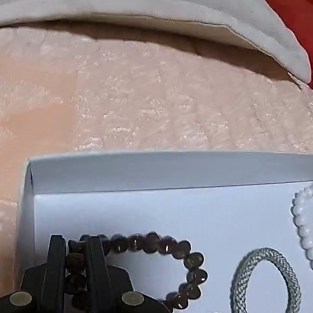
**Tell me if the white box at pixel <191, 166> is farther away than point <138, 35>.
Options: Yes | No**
No

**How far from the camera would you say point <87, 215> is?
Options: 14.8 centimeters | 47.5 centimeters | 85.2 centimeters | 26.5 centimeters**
14.8 centimeters

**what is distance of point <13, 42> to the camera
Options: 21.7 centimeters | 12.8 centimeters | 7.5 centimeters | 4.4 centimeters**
21.7 centimeters

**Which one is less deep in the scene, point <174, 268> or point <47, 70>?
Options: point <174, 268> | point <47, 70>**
point <174, 268>

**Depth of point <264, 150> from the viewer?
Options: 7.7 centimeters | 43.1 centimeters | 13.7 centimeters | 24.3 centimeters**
24.3 centimeters

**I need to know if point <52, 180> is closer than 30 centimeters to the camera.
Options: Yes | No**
Yes

